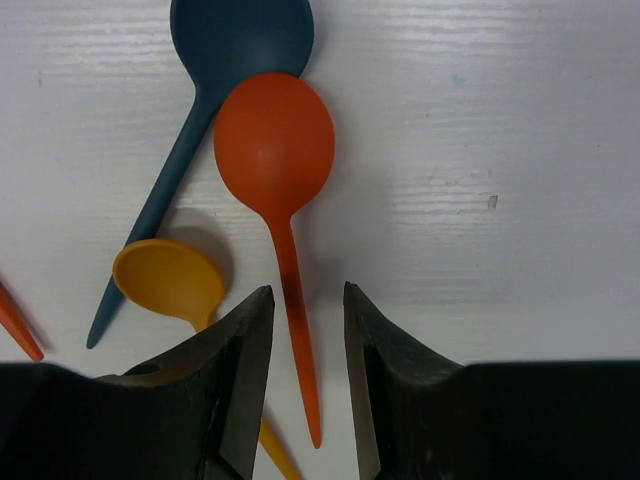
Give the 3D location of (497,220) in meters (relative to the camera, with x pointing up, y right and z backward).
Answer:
(0.008, 0.065, -0.147)

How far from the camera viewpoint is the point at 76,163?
0.482 ft

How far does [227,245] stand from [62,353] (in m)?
0.10

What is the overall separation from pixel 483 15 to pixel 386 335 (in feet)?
0.33

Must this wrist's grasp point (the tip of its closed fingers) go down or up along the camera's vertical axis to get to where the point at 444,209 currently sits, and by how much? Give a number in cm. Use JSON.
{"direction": "up", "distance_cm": 3.2}

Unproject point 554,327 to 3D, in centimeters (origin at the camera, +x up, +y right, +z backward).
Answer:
(-3.6, 9.8, -16.5)

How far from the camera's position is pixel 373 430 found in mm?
63

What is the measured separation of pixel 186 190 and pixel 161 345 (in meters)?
0.08

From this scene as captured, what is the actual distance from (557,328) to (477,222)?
6.2cm

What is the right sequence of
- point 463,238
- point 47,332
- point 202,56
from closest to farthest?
point 202,56 < point 463,238 < point 47,332

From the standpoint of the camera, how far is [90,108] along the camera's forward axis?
0.14 metres

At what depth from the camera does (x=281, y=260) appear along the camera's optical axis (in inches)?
5.77

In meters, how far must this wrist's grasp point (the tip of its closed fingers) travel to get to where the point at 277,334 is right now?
0.04

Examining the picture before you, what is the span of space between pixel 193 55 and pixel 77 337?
0.14m

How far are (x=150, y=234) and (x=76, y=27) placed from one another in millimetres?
73

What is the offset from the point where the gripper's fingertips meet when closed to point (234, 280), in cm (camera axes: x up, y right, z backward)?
(0.4, -3.1, -1.5)

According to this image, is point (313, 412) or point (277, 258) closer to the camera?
point (277, 258)

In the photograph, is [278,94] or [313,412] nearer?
[278,94]

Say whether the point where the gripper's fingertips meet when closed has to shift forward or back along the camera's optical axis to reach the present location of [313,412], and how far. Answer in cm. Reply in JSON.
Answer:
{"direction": "forward", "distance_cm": 4.0}

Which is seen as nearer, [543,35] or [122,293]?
[543,35]

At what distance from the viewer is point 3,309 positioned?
171 millimetres

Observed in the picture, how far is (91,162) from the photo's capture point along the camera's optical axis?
146 mm

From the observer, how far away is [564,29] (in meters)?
0.12

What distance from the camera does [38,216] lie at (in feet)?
0.52

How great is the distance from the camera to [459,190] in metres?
0.14

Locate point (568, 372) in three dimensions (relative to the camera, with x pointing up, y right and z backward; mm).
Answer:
(-11, 21, -33)

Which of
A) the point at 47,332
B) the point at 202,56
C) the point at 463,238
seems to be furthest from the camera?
the point at 47,332
